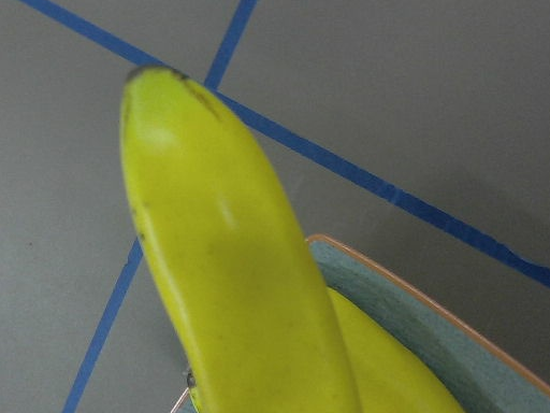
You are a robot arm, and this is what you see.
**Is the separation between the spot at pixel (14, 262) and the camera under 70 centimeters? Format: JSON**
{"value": true}

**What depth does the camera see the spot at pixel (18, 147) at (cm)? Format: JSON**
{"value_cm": 34.4}

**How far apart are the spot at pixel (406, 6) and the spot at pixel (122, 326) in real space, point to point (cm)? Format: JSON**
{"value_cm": 28.0}

